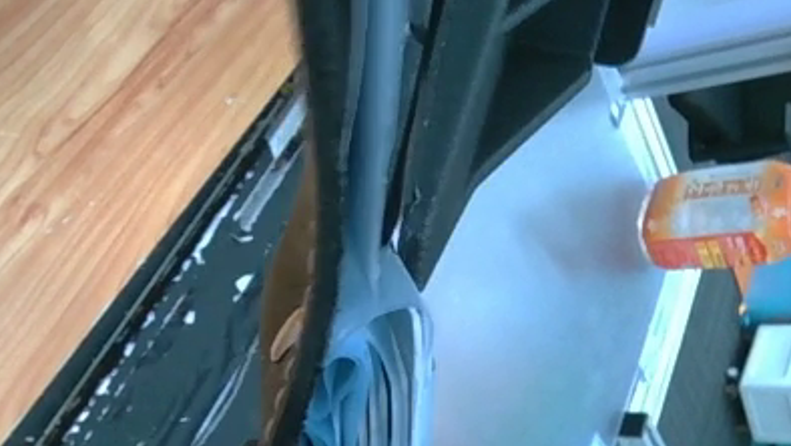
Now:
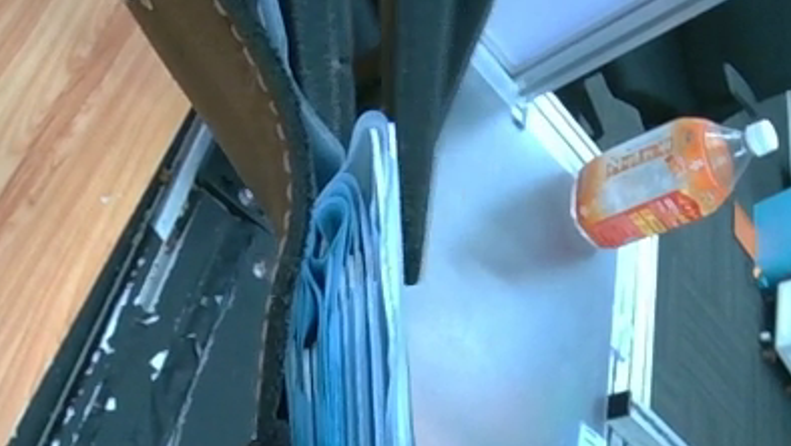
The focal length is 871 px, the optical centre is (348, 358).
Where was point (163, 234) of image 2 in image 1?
[275, 151]
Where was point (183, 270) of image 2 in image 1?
[286, 194]
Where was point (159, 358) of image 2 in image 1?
[244, 281]
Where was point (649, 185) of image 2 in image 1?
[725, 219]
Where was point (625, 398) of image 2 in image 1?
[641, 420]
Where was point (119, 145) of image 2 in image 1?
[255, 46]
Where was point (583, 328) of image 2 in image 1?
[619, 340]
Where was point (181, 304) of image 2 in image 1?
[276, 229]
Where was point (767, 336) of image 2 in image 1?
[734, 373]
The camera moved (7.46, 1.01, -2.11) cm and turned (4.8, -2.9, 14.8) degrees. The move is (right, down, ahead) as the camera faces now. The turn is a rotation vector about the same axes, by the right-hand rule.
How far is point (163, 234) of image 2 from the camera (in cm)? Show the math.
Match in image 1: (275, 151)
Lens distortion: small
Corrected for the turn = (275, 151) rotated by (-4.8, 2.9, -14.8) degrees = (279, 246)
Shift in x = 279 − 163 = 116 px
Pixels from centre = 279 − 348 = -69 px
Depth = (focal length × move right − pixels from centre × move ahead) ÷ shift = (871 × 7.46 − (-69) × (-2.11)) ÷ 116 = (6497.66 − 145.59) ÷ 116 = 6352.07 ÷ 116 = 54.8 cm
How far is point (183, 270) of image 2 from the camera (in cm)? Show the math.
Match in image 1: (286, 194)
Lens distortion: small
Corrected for the turn = (286, 194) rotated by (-4.8, 2.9, -14.8) degrees = (300, 283)
Shift in x = 300 − 183 = 117 px
Pixels from centre = 300 − 348 = -48 px
Depth = (focal length × move right − pixels from centre × move ahead) ÷ shift = (871 × 7.46 − (-48) × (-2.11)) ÷ 117 = (6497.66 − 101.28) ÷ 117 = 6396.38 ÷ 117 = 54.7 cm
